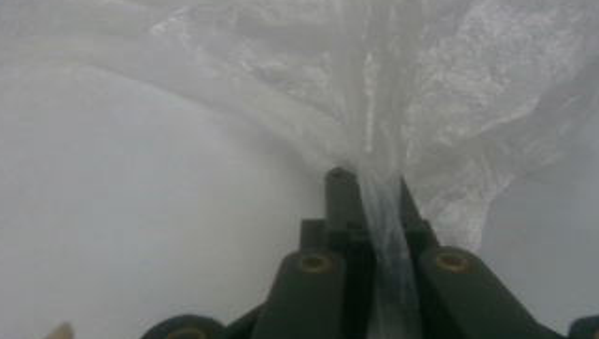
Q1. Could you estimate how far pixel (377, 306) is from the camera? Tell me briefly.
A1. Pixel (377, 306) lies at roughly 7.8 cm from the camera.

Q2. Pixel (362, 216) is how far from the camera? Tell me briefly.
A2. Pixel (362, 216) sits 8.3 cm from the camera.

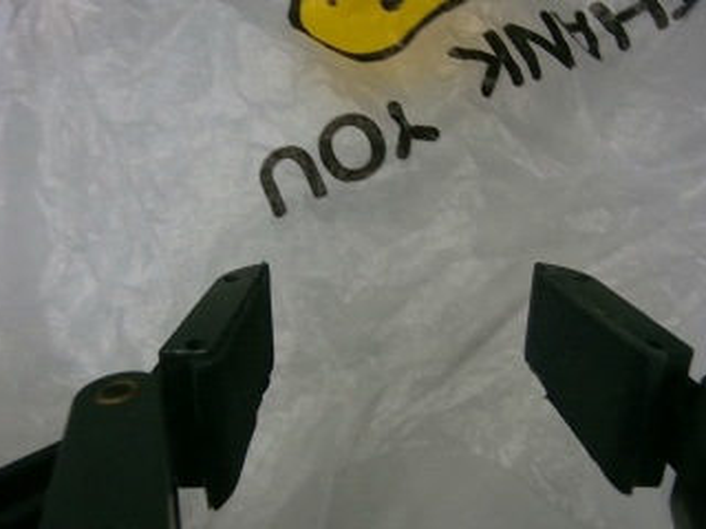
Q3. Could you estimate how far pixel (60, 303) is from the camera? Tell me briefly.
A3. Pixel (60, 303) lies at roughly 20.3 cm from the camera.

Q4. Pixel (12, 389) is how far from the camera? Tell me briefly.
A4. Pixel (12, 389) sits 18.8 cm from the camera.

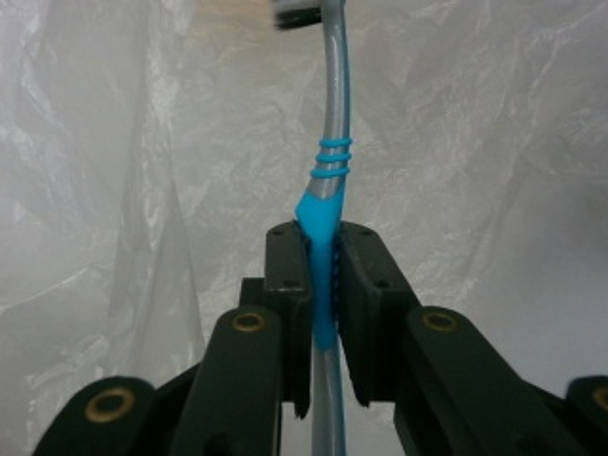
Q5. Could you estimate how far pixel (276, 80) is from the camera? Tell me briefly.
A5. Pixel (276, 80) lies at roughly 21.1 cm from the camera.

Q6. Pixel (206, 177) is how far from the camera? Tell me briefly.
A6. Pixel (206, 177) sits 19.4 cm from the camera.

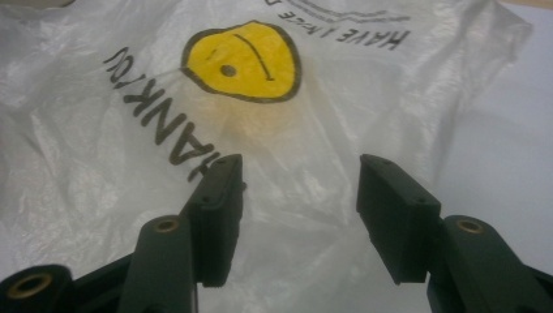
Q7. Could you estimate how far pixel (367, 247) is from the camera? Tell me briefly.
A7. Pixel (367, 247) lies at roughly 17.0 cm from the camera.

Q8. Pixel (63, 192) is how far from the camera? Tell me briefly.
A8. Pixel (63, 192) sits 19.7 cm from the camera.

